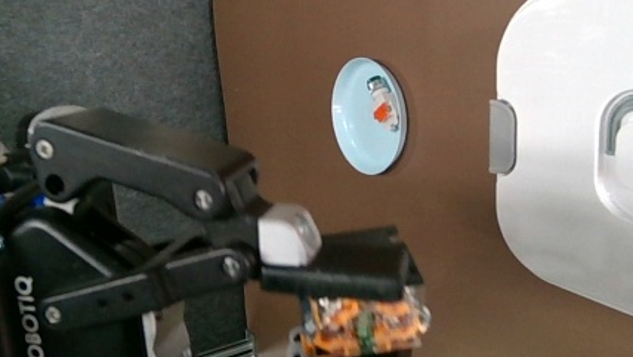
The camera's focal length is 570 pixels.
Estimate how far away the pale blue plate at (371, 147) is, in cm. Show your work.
True span ≈ 18.1 cm
Edge pixels: (369, 59), (369, 174)
Span in the image = 174 - 59 = 115 px
Depth = focal length * true span / span in the image = 570 * 18.1 / 115 = 89.7 cm
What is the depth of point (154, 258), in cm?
17.4
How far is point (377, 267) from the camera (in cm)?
15.2
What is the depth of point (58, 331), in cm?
17.5
